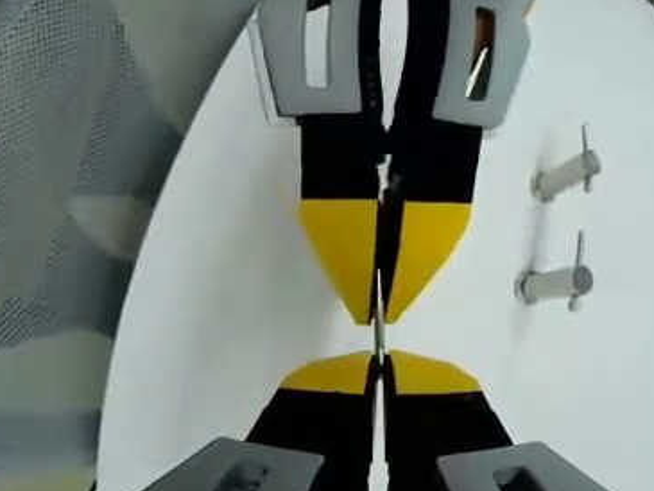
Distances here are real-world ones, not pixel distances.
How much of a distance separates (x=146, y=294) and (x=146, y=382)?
0.062 meters

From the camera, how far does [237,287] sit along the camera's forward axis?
0.245 metres

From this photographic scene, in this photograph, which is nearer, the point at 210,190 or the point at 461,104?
the point at 461,104

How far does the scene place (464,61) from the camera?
86mm

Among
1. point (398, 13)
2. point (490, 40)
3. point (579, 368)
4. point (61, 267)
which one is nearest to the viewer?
point (490, 40)

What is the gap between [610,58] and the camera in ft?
0.981

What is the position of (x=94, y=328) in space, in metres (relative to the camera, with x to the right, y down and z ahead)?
(-0.188, 0.074, 0.260)

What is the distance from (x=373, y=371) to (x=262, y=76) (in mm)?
84

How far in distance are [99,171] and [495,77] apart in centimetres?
26.1

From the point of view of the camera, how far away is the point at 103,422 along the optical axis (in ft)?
0.731

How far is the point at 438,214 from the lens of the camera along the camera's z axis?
0.334 feet

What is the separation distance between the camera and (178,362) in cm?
23.5

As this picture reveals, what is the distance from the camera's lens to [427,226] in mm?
103

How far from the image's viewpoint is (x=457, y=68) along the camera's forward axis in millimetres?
87

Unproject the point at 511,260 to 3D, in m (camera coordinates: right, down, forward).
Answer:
(0.135, 0.015, 0.258)

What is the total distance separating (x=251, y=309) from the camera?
0.243 meters

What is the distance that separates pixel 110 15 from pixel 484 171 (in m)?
0.295

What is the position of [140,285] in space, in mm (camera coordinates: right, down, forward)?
(-129, 32, 240)

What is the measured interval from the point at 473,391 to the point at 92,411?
29.6cm

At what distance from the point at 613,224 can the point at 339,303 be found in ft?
0.821

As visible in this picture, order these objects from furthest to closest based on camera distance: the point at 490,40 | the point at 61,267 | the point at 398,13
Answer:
1. the point at 398,13
2. the point at 61,267
3. the point at 490,40

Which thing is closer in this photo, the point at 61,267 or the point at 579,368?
the point at 61,267

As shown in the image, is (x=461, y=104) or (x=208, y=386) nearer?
(x=461, y=104)
